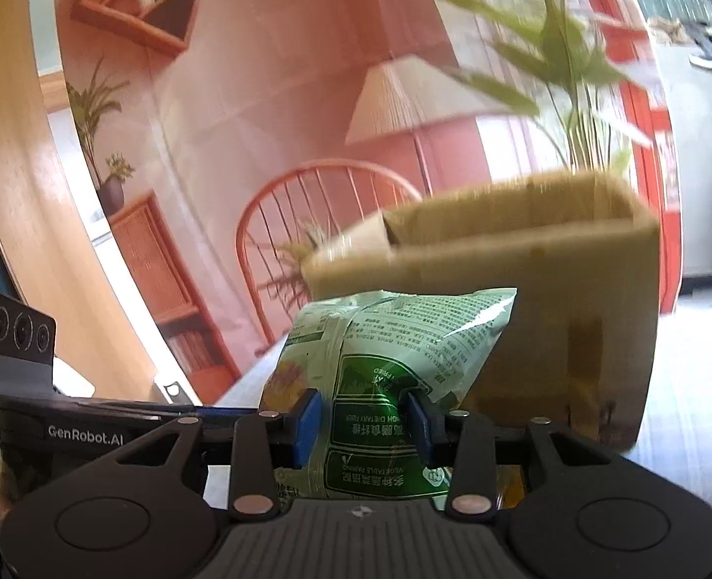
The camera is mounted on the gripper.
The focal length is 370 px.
sensor-to-point at (102, 126) distance (centimeters) = 66.4
the point at (466, 139) distance to camera (centimeters) = 55.6
direct distance the point at (102, 126)–the point at (355, 146) (centimeters) = 61.0
range to the point at (146, 256) (centimeters) = 77.8
distance from camera to the point at (355, 146) (centimeters) = 59.8
